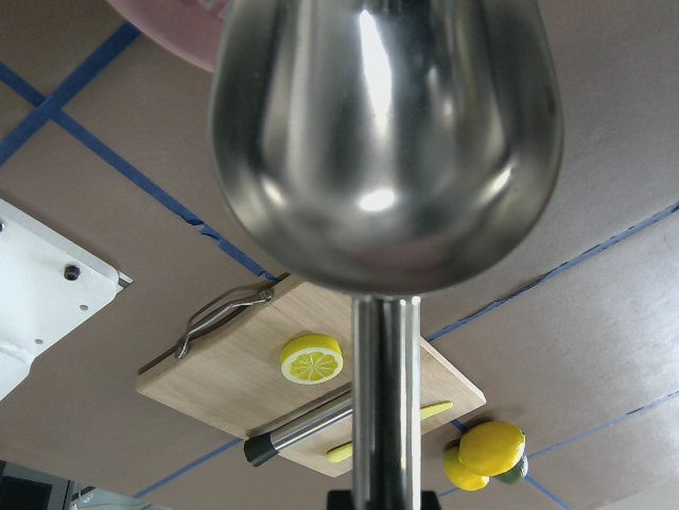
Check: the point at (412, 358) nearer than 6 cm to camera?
no
